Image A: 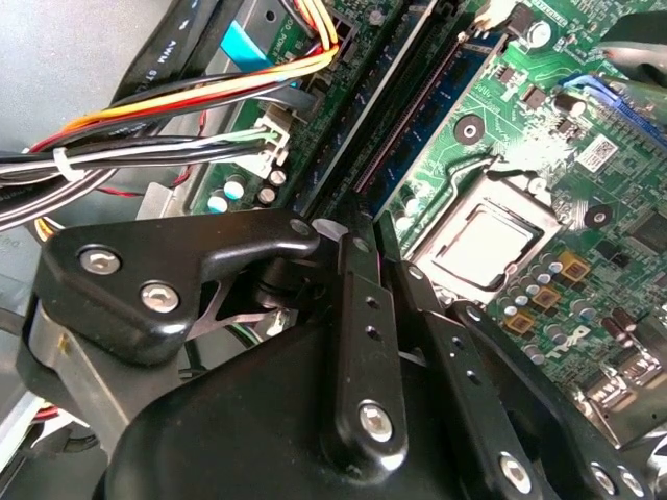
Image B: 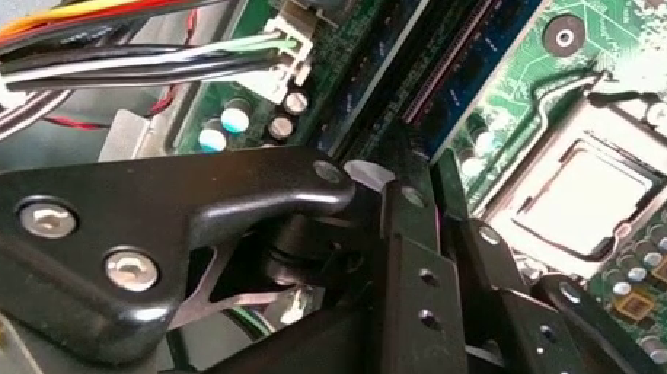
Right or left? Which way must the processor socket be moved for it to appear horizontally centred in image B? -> left
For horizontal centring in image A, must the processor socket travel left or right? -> left
